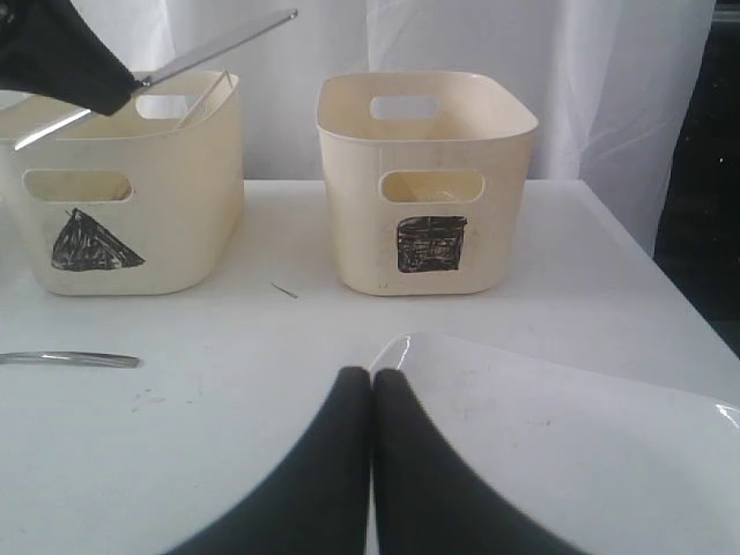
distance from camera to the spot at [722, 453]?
33.3 centimetres.
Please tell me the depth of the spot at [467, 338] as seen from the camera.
The spot at [467, 338] sits about 42.7 centimetres away.
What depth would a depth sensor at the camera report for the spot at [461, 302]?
Maybe 46.5 centimetres.
